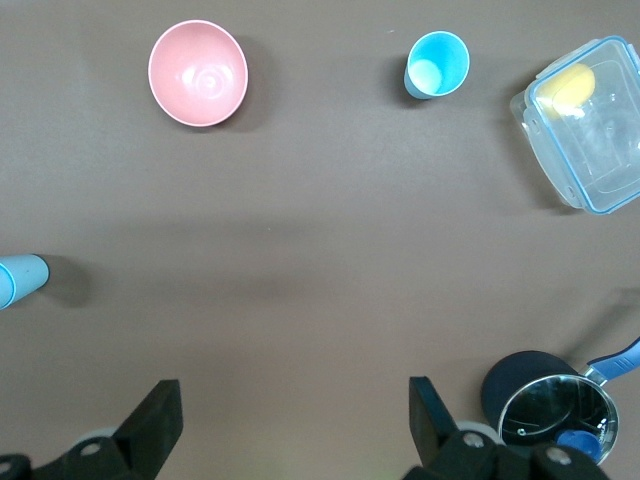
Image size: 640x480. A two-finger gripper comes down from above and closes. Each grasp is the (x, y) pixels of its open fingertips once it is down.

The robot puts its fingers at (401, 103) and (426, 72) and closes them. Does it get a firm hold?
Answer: Yes

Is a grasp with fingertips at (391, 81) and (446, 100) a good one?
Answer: No

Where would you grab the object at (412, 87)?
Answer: [[406, 96], [421, 81]]

